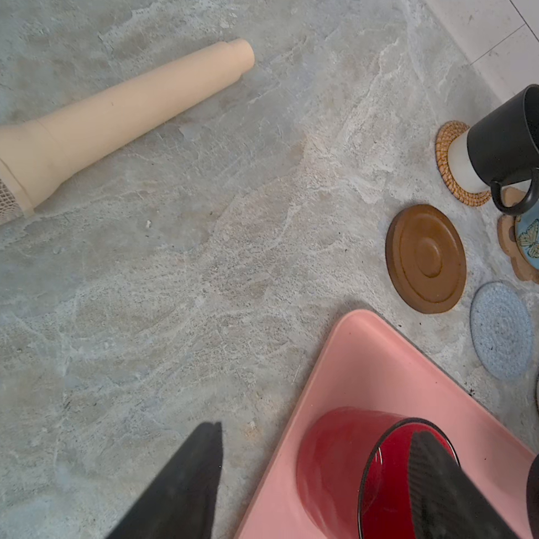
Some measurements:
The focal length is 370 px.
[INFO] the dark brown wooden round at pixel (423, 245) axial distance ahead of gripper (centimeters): 29
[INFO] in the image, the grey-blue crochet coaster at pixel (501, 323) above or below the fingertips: above
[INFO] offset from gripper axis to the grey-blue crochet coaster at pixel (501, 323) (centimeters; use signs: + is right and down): 22, 20
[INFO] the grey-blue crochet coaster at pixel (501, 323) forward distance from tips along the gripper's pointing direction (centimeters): 28
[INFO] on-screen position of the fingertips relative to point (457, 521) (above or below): above
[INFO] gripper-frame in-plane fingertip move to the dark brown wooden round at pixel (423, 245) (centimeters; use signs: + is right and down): 12, 11
